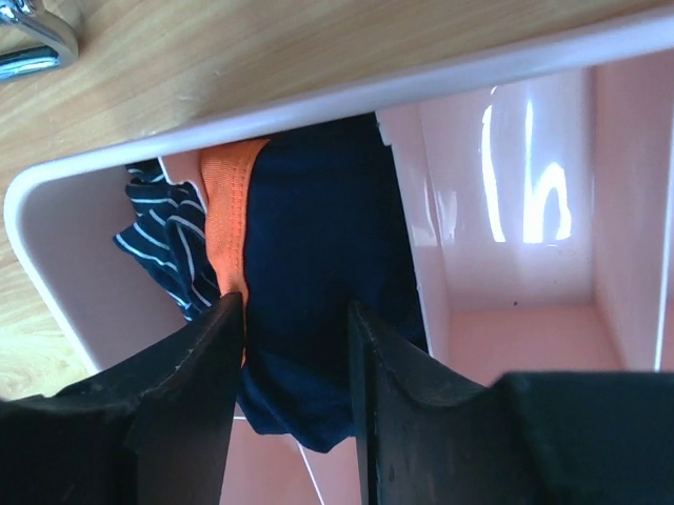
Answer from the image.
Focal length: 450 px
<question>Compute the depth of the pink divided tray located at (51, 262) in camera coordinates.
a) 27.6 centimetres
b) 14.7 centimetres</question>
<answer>b</answer>
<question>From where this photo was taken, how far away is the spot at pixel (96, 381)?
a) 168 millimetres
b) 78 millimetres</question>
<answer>b</answer>
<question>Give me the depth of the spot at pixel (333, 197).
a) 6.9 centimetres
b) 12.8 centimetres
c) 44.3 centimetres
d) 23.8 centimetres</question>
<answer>b</answer>
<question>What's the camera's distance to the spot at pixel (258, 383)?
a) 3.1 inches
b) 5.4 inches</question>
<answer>b</answer>
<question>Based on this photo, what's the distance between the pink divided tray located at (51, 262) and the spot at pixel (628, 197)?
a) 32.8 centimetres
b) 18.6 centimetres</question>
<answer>b</answer>
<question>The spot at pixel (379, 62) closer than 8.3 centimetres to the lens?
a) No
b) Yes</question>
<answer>a</answer>
